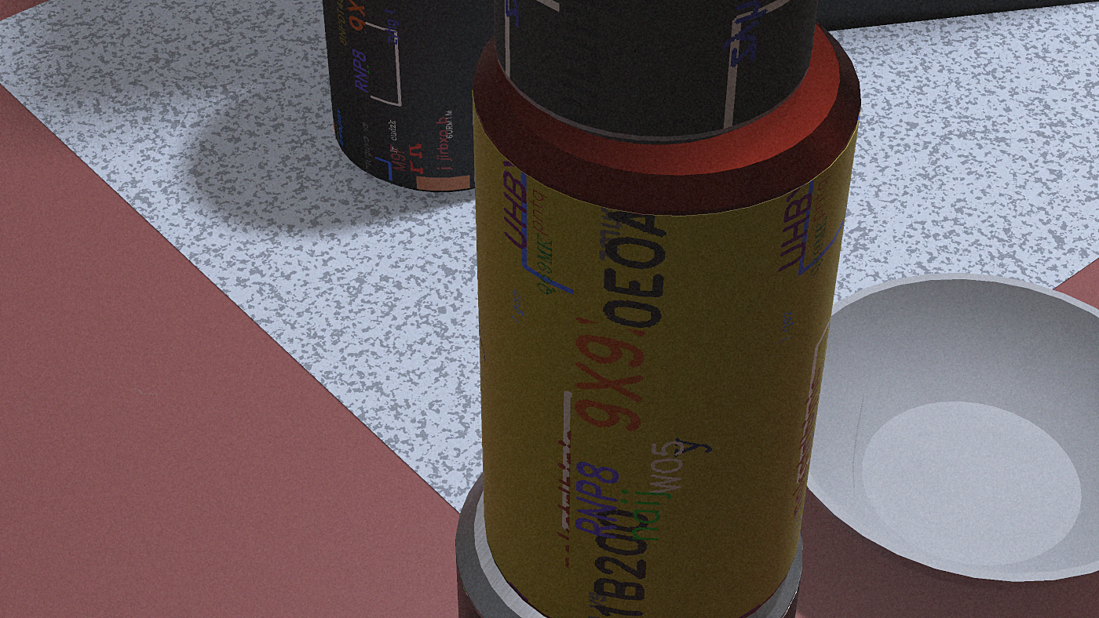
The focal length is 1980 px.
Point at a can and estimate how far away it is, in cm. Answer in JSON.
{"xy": [655, 347], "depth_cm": 33.4}
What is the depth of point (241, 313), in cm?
67.4
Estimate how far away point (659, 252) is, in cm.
31.9
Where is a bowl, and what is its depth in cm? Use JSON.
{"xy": [964, 429], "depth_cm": 63.1}
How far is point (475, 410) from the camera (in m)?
0.64
